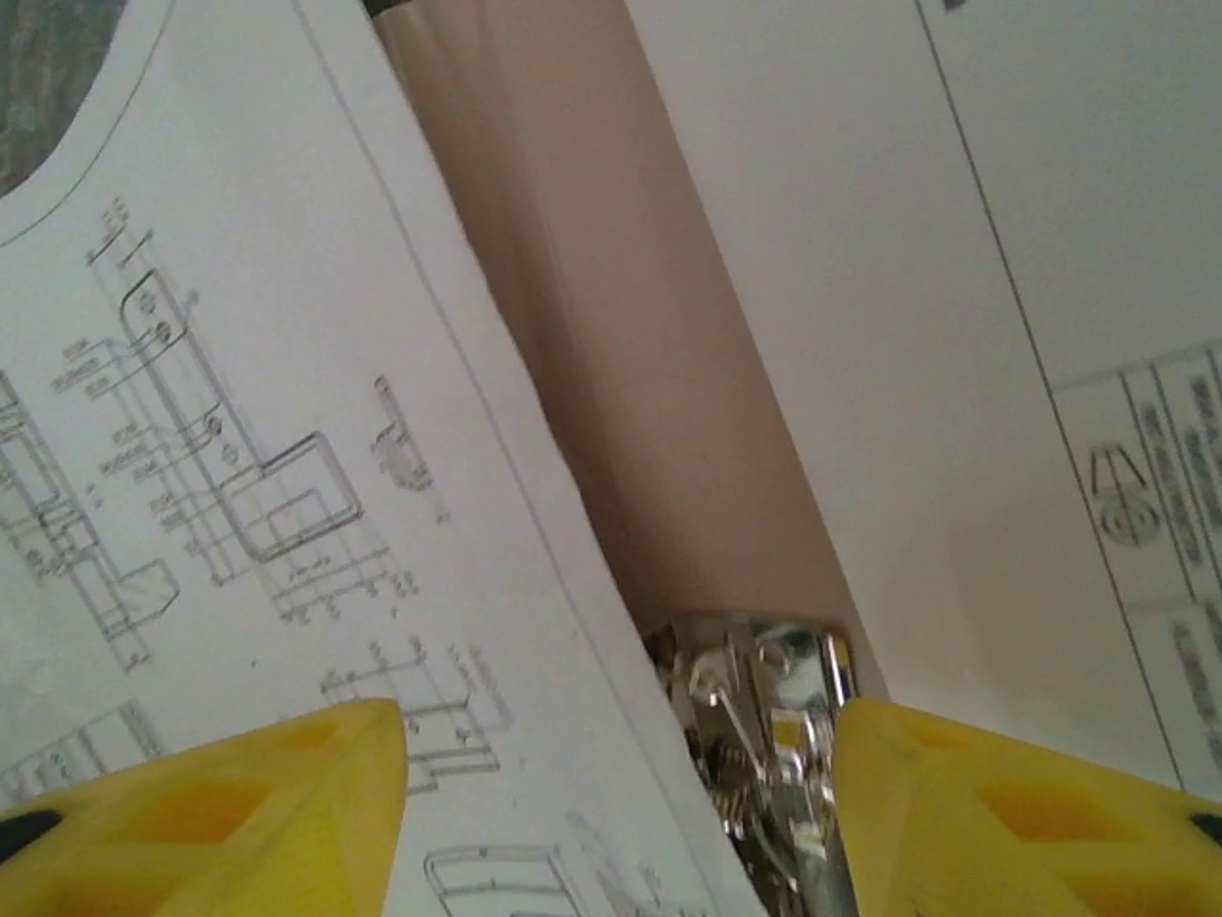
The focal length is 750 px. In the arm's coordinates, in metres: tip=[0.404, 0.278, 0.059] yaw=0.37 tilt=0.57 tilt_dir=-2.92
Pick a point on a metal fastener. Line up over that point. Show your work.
Metal fastener: pixel (764, 736)
Where the gripper would land: (732, 609)
Error right in the picture ~ 0.007 m
Error up in the picture ~ -0.022 m
Picture right, in the arm's axes = (cos(yaw), sin(yaw)) = (cos(0.37), sin(0.37)) = (0.932, 0.362)
Picture up, in the arm's axes = (-sin(yaw), cos(yaw)) = (-0.362, 0.932)
Move = error right * picture right + error up * picture up = 0.007 * (0.932, 0.362) + (-0.022) * (-0.362, 0.932) = (0.014, -0.018) m
New position = tip + move = (0.404, 0.278) + (0.014, -0.018) = (0.418, 0.260) m
Distance to move = sqrt(0.014**2 + (-0.018)**2) = 0.023 m
Lined up to begin with (within 0.02 m)? 0.023 >= 0.02, so no
